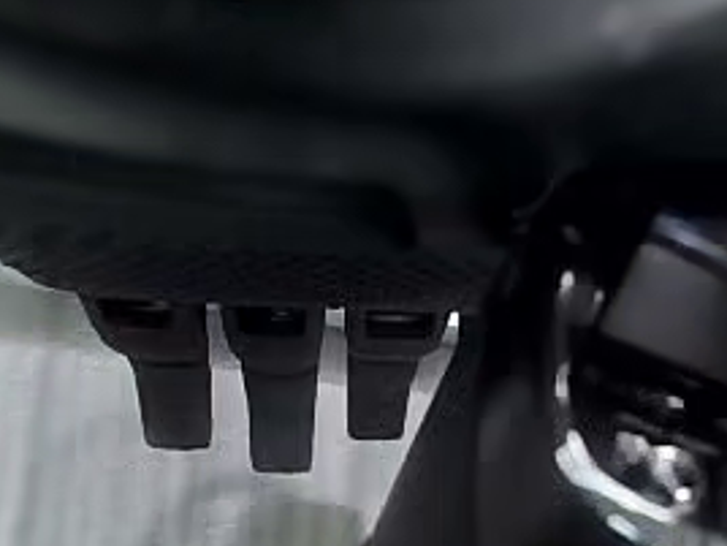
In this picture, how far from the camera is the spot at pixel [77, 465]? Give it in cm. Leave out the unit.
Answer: 58
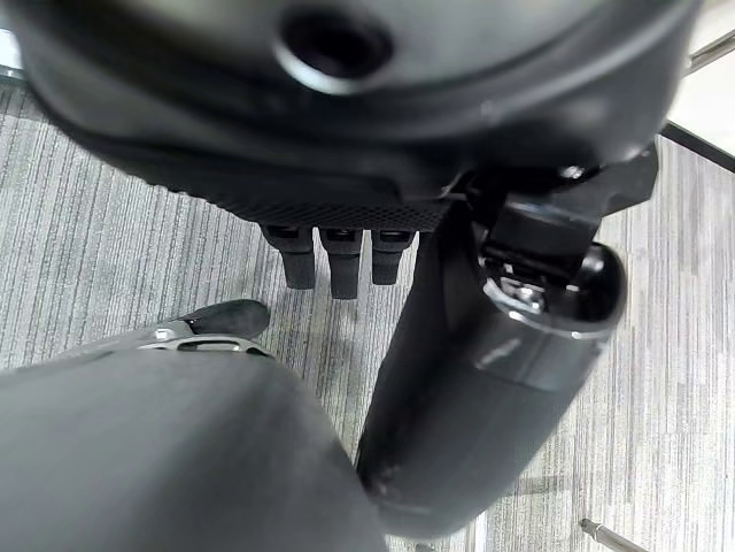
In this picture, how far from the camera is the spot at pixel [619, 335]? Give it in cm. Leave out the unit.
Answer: 86
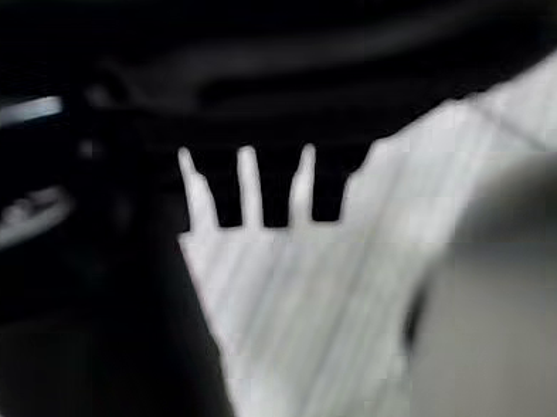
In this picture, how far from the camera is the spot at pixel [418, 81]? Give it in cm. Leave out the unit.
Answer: 6
